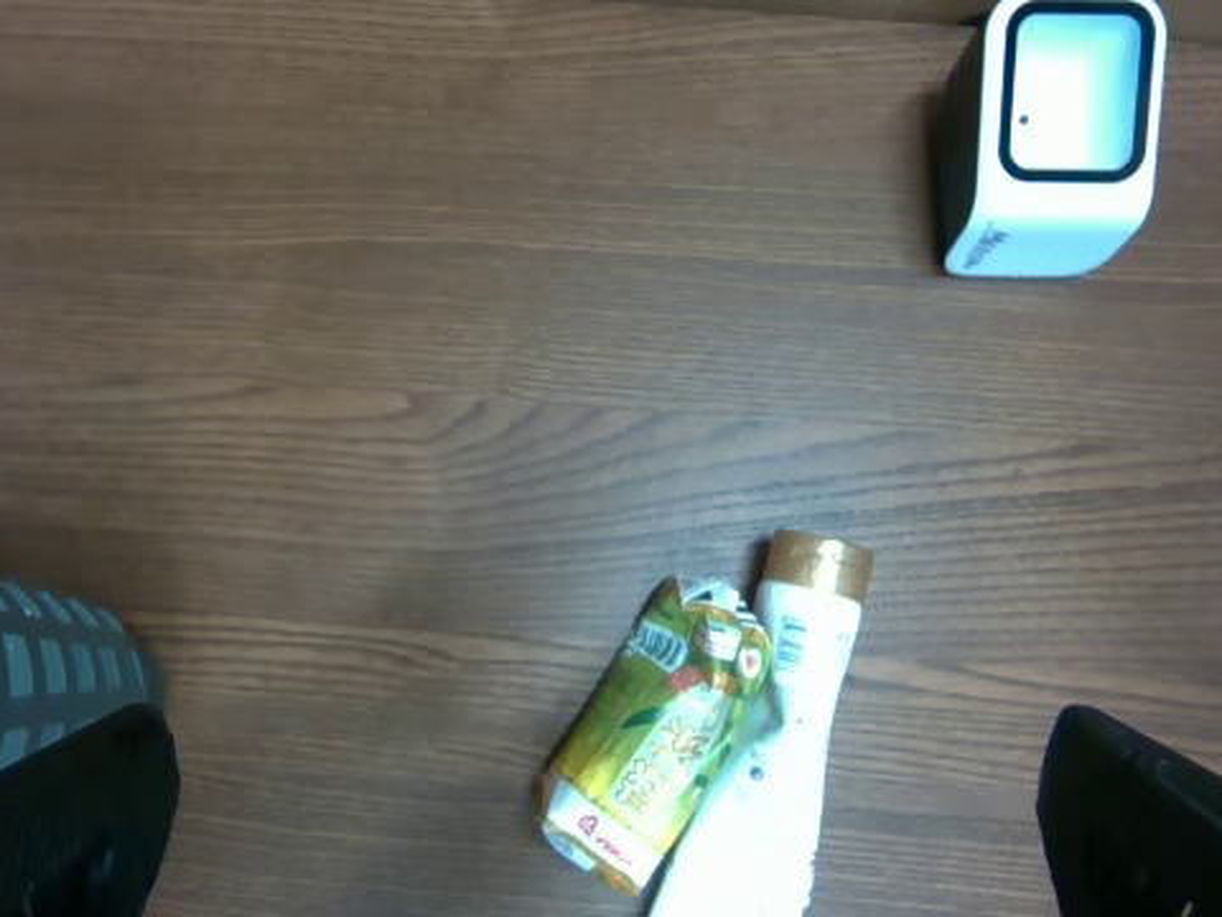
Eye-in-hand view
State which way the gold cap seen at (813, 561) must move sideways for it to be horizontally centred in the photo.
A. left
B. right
A
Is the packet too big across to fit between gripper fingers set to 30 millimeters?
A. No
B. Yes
B
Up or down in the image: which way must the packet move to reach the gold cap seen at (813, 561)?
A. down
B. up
B
